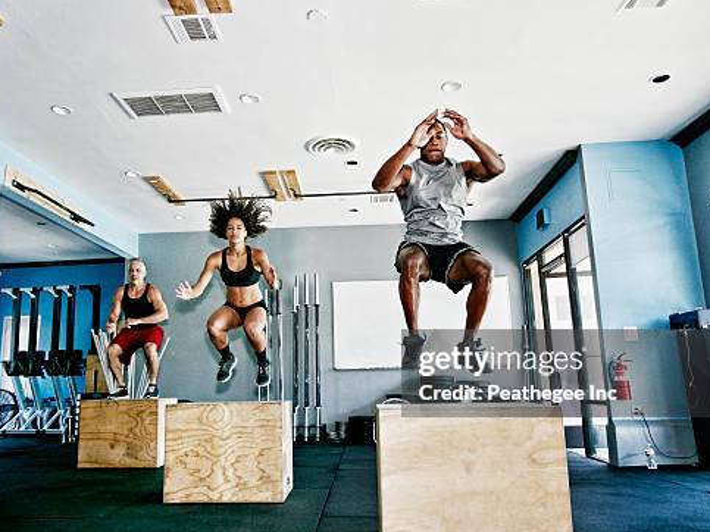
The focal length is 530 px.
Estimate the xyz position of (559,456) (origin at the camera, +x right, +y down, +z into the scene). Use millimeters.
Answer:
(859, 806, 2293)

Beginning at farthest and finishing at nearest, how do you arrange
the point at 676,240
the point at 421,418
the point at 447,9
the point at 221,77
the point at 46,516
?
the point at 676,240 → the point at 221,77 → the point at 447,9 → the point at 46,516 → the point at 421,418

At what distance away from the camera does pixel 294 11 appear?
3.76 m

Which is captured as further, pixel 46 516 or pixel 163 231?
pixel 163 231

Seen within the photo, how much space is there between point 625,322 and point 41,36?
5.92 m

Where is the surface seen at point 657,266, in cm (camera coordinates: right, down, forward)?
(315, 1, 576)

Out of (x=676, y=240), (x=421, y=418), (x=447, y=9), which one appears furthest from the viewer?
(x=676, y=240)

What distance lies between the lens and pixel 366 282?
8.62m

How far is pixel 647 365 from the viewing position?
221 inches

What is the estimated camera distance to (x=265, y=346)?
146 inches

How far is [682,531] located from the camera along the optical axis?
9.40 feet

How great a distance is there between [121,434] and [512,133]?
5.07 metres

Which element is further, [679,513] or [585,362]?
[585,362]

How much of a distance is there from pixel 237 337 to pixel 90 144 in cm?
389

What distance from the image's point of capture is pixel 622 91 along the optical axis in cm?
506

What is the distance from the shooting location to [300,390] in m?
8.28

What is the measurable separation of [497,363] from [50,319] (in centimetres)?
823

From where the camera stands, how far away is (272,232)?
8.85 m

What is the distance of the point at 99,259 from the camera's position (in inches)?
394

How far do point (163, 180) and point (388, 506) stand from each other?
5.48m

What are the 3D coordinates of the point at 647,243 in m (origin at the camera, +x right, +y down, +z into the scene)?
(3.07, -0.24, 5.82)

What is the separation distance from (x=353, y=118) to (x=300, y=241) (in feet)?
12.3

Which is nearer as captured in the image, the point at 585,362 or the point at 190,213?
the point at 585,362
